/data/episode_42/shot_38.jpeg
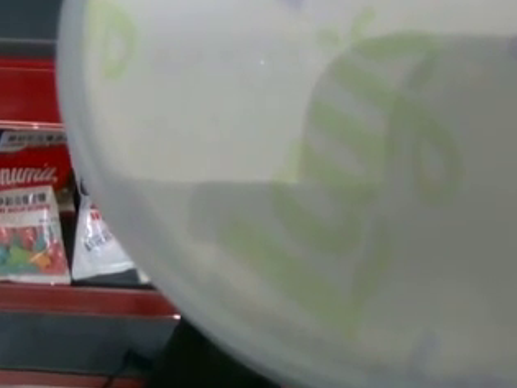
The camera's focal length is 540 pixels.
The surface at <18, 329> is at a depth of 1.10 m.
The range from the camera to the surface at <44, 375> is 1.08 m.
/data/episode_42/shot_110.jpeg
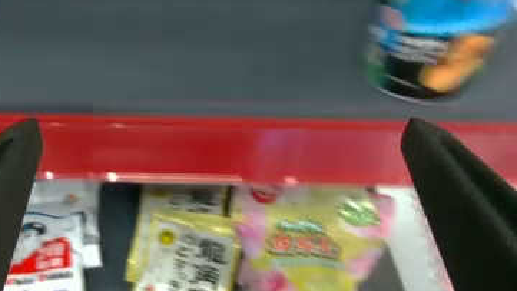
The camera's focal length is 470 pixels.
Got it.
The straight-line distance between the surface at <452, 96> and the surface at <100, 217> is 0.56 m.
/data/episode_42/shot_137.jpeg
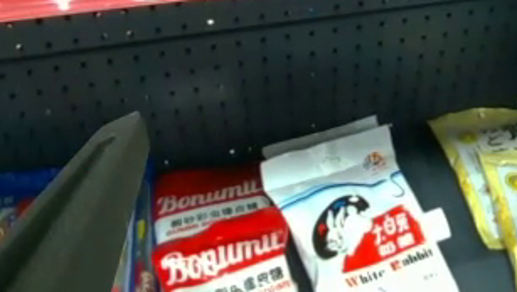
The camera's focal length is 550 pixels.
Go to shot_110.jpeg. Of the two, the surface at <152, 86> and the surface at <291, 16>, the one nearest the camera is the surface at <152, 86>.
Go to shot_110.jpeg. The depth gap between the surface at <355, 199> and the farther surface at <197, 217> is 0.15 m.
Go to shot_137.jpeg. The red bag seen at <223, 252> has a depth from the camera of 0.50 m.
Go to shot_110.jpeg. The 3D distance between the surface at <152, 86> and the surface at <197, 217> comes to 0.44 m.
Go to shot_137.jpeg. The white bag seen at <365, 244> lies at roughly 0.51 m from the camera.
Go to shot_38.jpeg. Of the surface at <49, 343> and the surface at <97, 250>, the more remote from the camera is the surface at <49, 343>.
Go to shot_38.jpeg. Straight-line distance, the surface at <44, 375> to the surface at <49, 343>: 0.06 m.
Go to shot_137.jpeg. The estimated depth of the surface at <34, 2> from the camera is 0.16 m.
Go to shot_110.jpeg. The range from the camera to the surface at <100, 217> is 0.69 m.
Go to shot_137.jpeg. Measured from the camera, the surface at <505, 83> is 0.64 m away.
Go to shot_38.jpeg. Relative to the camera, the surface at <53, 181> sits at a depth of 0.70 m.
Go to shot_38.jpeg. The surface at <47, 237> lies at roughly 0.70 m from the camera.
